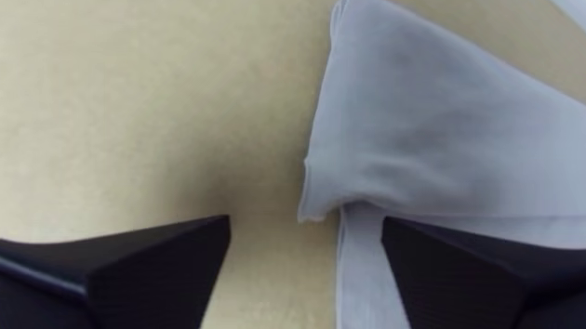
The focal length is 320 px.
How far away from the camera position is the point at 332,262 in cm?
13.4

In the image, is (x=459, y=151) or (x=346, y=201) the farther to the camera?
(x=459, y=151)

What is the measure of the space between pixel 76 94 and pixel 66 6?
0.196 ft

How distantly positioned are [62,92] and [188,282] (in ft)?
0.366

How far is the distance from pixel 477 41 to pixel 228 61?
0.592 ft

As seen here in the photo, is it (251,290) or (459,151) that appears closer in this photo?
(251,290)

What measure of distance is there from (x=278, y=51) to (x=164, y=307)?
127 mm

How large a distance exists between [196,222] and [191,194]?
4.0 centimetres

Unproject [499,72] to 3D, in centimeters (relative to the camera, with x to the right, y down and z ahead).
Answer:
(15.2, -6.5, 19.5)

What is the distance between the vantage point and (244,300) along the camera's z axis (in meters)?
0.121

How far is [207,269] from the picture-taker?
0.297 feet

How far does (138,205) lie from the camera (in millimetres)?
120

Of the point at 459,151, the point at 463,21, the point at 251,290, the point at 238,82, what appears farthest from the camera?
the point at 463,21

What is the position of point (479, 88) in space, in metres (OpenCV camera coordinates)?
(0.123, -0.049, 0.183)

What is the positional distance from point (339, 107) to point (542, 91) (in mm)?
200

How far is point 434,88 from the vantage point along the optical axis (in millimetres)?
172

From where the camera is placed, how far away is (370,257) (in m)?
0.138

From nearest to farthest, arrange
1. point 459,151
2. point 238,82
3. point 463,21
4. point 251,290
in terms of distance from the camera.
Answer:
point 251,290 → point 238,82 → point 459,151 → point 463,21

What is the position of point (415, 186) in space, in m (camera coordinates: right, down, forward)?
(0.060, 0.012, 0.152)

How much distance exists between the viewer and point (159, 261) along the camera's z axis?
6.3 centimetres

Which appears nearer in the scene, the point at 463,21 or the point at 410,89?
the point at 410,89

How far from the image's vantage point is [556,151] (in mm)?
194

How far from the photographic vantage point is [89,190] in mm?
116
